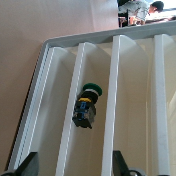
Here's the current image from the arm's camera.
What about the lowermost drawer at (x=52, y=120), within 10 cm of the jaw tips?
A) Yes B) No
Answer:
B)
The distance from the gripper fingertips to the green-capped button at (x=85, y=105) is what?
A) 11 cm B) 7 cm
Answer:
A)
